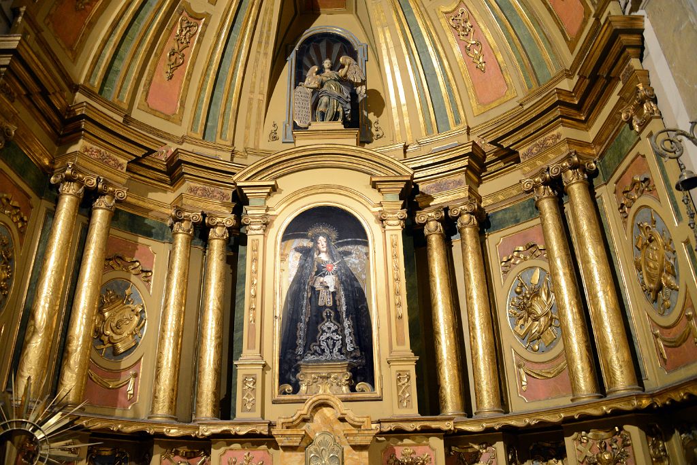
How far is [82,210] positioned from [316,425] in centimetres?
446

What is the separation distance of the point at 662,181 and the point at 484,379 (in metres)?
3.38

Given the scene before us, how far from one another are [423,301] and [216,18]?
6075 millimetres

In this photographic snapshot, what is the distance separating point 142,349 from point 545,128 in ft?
21.4

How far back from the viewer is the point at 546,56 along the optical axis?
30.3ft

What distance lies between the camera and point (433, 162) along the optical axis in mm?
9586

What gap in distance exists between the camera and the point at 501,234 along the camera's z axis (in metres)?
9.27

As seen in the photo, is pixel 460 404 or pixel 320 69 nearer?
pixel 460 404

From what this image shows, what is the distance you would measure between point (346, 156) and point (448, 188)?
1.64 m

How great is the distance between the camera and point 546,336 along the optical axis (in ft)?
27.1

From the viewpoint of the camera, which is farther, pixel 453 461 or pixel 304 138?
pixel 304 138

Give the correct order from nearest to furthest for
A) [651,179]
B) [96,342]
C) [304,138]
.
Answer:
[651,179] → [96,342] → [304,138]

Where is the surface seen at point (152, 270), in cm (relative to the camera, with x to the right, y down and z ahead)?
(-292, 56, 913)

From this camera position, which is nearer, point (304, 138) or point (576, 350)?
point (576, 350)

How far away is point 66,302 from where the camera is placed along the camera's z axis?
8.01 metres

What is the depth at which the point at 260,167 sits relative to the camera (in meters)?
9.30

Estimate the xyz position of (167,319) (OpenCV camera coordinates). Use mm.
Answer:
(-2550, 1225, 8625)

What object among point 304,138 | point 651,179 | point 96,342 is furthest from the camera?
point 304,138

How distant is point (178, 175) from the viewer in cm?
949

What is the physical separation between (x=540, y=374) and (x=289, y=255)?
3.90 metres

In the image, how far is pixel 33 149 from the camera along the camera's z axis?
312 inches

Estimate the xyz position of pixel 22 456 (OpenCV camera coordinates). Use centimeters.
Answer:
(-341, 235, 641)

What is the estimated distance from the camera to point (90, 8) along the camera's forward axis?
9039mm
